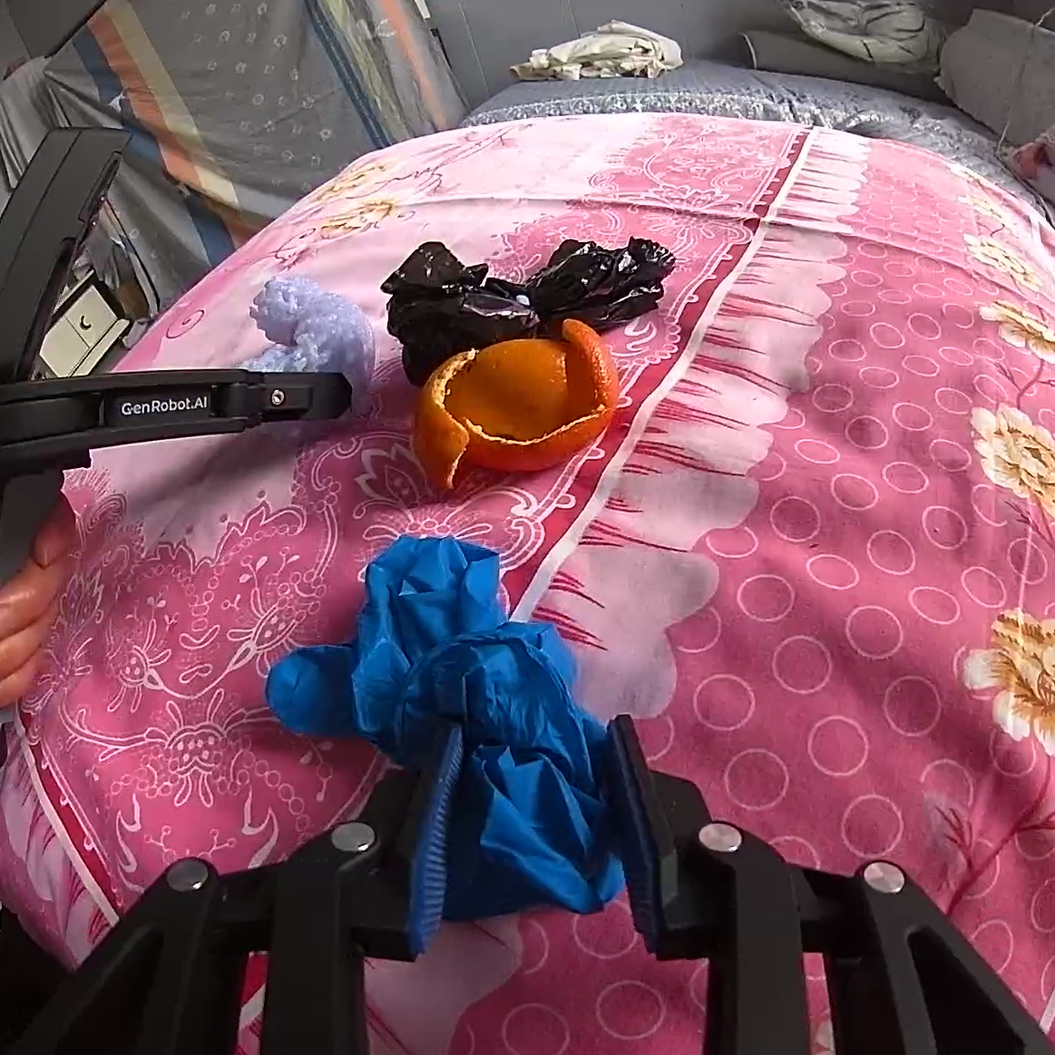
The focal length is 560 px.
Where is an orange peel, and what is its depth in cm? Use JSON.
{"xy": [515, 403], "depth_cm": 17.0}
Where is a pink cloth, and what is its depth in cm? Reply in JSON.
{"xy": [853, 551], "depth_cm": 13.4}
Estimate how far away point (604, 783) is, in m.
0.105
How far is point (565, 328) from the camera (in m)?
0.165
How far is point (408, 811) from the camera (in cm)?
8.3
